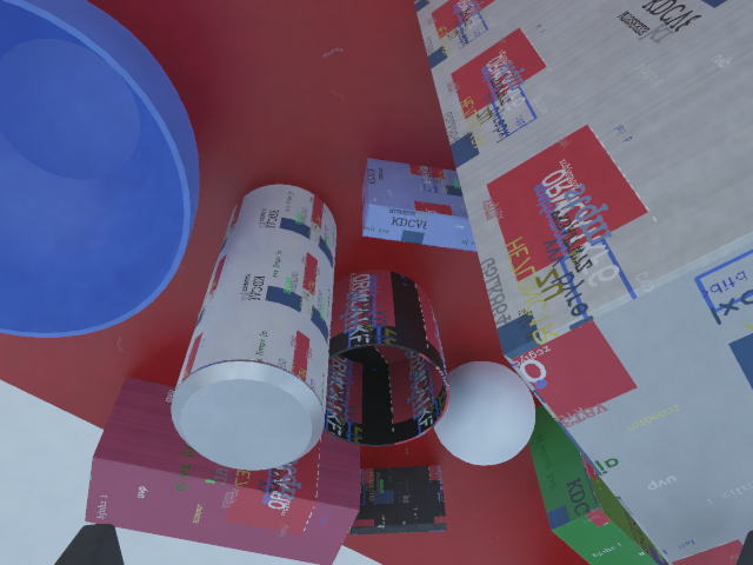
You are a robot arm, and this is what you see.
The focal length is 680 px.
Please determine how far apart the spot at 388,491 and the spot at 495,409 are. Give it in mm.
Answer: 118
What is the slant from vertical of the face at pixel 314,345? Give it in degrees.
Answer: 0
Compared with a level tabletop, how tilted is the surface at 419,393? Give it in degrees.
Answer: 88
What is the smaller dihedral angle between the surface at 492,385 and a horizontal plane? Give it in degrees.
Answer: 76
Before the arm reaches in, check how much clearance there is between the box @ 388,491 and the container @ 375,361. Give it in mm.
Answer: 93
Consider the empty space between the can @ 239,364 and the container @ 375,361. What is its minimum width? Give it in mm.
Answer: 13
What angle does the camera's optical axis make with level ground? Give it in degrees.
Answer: 55
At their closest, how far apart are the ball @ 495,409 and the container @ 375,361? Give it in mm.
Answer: 13
